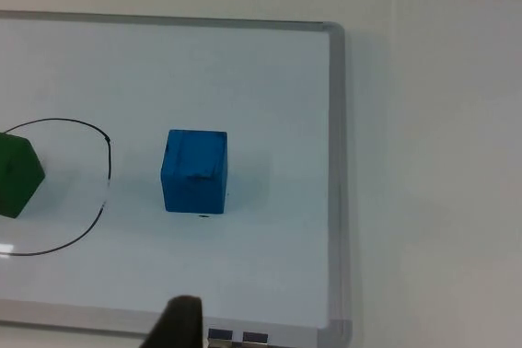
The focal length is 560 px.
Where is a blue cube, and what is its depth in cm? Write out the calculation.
Pixel: (193, 175)
Edge pixels: (194, 131), (194, 213)
Size in the image = 213 - 131 = 82 px
True size ~ 6.9 cm
Depth = focal length * true size / size in the image = 560 * 6.9 / 82 = 47.1 cm
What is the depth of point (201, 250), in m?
0.455
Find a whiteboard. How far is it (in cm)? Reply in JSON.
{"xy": [99, 242], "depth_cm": 46.5}
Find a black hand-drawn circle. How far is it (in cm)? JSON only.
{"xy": [68, 120], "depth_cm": 56.1}
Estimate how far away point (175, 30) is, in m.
0.651
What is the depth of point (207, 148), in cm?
45.6
